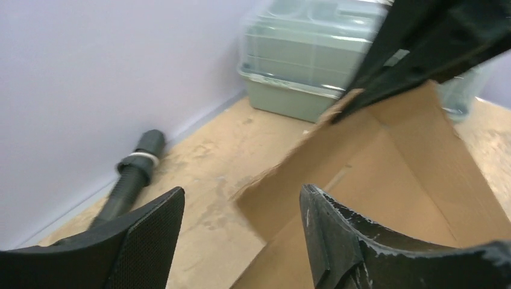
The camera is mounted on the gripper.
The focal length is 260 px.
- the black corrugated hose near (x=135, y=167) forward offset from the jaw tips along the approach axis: 20.6 centimetres
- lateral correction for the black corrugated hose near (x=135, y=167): left
